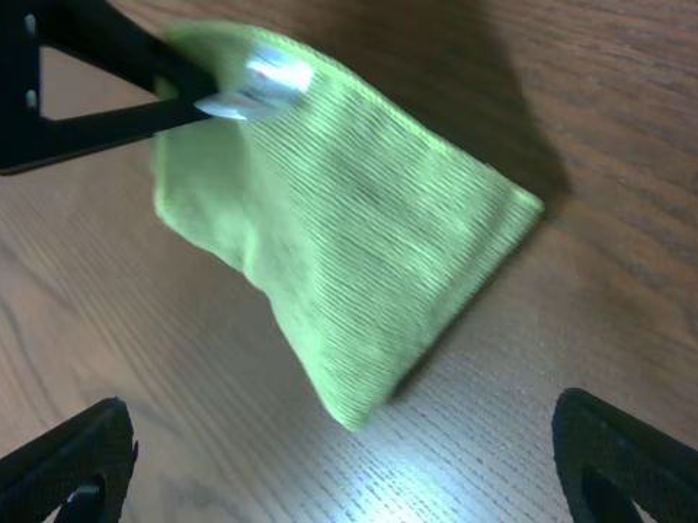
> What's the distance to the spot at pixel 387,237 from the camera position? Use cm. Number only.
18.2
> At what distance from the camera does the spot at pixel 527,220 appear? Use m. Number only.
0.186
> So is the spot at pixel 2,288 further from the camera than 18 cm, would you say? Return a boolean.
True
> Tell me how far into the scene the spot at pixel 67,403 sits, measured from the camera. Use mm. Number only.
340
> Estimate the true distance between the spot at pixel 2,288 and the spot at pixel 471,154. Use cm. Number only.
42.1
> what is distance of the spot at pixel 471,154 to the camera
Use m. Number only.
0.222
